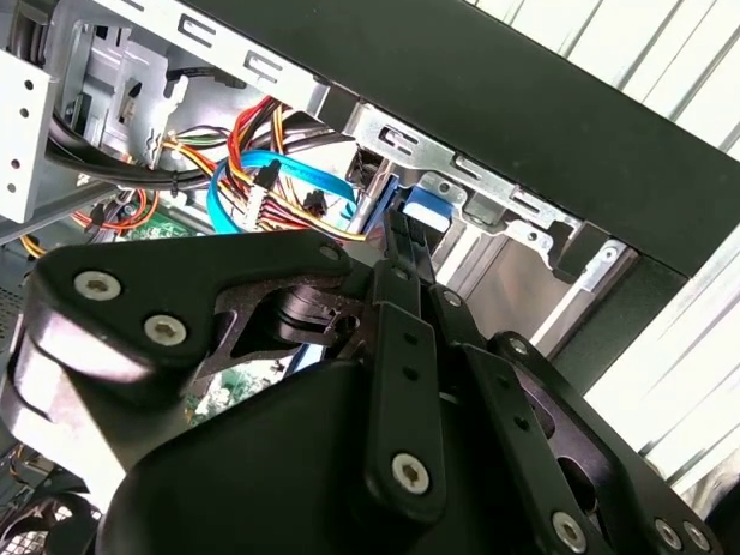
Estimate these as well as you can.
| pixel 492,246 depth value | 33.4 centimeters |
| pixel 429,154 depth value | 15.1 centimeters |
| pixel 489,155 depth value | 14.4 centimeters |
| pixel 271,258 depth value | 10.1 centimeters |
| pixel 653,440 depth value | 39.4 centimeters |
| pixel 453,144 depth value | 14.4 centimeters |
